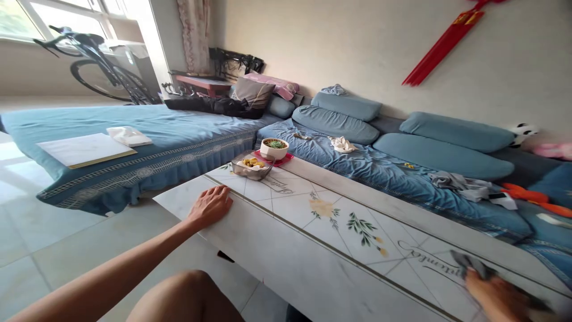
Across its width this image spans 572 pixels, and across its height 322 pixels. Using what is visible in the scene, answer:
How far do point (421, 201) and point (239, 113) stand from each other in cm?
165.5

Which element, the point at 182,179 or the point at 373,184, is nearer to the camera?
the point at 182,179

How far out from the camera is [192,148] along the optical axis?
0.817 meters

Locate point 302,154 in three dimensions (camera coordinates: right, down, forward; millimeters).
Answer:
(181, -53, 1083)

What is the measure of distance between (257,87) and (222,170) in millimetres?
1315

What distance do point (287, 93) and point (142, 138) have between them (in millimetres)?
1325

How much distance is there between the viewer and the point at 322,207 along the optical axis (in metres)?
0.516

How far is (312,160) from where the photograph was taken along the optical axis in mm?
1064

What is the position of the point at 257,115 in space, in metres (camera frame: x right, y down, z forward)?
(-0.215, -0.575, 1.347)

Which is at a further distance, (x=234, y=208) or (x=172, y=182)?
(x=172, y=182)

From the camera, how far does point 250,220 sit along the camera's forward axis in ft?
1.360

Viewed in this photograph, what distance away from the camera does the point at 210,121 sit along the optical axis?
1.107 metres

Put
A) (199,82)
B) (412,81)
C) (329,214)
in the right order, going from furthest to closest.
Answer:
1. (199,82)
2. (412,81)
3. (329,214)

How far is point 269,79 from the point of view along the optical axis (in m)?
1.446

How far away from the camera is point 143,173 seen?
668mm

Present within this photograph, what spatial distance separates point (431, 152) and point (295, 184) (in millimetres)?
1424

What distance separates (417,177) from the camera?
100.9 cm

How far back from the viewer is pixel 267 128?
1231 mm

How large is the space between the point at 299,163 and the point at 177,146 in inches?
26.35

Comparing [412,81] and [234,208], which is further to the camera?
[412,81]

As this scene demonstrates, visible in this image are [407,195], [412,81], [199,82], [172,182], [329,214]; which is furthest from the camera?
[199,82]

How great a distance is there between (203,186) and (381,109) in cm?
166.3

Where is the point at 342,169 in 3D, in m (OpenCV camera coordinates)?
(0.459, 0.088, 1.003)
